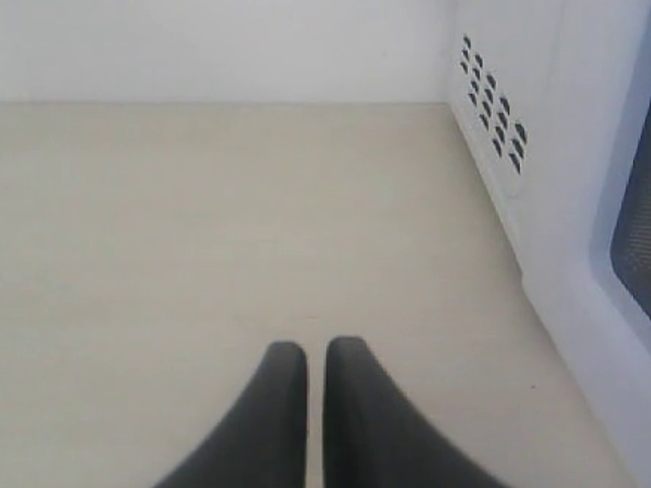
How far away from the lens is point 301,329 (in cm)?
39.8

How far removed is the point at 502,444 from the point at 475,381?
0.130 ft

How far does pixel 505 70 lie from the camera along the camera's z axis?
461 millimetres

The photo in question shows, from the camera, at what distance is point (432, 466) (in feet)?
0.256

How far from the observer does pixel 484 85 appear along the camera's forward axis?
1.667ft

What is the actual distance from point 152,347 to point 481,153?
0.258m

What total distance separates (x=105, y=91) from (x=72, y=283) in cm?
27.5

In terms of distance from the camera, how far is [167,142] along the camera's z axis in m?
0.587

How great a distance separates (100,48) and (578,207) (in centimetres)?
44.1

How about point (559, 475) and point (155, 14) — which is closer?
point (559, 475)

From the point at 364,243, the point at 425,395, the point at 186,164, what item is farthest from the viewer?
the point at 186,164

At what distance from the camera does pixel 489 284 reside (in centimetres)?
43.4

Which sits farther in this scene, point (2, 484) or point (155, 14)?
point (155, 14)

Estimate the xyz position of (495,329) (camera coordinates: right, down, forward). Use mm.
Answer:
(92, 46, 400)

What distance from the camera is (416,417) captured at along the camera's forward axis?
0.291 feet

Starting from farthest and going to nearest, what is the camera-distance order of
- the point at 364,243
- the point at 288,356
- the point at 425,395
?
1. the point at 364,243
2. the point at 425,395
3. the point at 288,356

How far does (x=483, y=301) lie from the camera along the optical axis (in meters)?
0.421

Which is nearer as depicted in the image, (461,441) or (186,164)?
(461,441)

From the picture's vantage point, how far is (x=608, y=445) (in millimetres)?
330

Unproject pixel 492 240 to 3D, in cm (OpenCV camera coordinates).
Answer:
(10.7, -0.2, 47.2)

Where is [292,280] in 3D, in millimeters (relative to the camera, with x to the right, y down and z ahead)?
(-19, 22, 434)

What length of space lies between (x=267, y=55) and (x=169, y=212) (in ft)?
0.668

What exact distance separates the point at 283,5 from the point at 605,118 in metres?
0.351
